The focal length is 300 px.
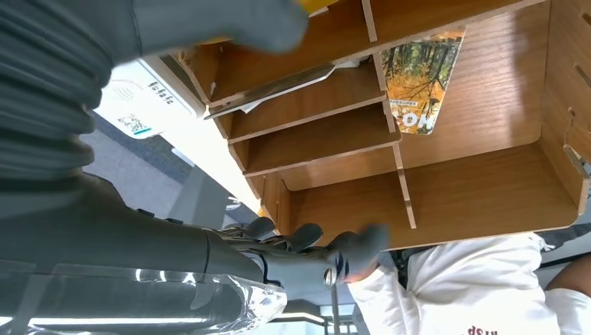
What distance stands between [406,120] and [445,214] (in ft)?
0.234

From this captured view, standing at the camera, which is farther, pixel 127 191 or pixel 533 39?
pixel 127 191

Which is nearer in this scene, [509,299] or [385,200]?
[385,200]

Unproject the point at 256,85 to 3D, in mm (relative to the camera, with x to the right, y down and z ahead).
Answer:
(-22, -48, 168)

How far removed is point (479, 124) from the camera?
0.208 m

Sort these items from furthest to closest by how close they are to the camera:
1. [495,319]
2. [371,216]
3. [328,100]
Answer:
[495,319], [371,216], [328,100]

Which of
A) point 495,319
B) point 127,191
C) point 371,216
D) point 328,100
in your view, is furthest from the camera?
point 127,191

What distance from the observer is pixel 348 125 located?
0.188 m

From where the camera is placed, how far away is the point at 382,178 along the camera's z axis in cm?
24.1

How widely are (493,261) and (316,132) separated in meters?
0.744

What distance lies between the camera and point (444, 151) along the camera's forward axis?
0.223 meters

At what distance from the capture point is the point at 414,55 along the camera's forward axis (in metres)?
0.187

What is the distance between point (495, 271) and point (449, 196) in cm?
65.8

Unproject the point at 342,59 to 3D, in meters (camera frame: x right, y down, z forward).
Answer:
(0.024, -0.057, 0.152)

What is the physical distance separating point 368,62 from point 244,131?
0.085 metres

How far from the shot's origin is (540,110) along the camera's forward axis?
197 millimetres

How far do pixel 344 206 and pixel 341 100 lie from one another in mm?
100

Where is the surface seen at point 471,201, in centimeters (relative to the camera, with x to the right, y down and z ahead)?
(12.2, 2.1, 20.6)

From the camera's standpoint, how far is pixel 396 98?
0.204 meters

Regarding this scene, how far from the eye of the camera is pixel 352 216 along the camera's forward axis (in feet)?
0.769

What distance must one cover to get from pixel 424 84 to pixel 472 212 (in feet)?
0.304

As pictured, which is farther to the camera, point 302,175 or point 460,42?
point 302,175

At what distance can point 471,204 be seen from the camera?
0.674ft
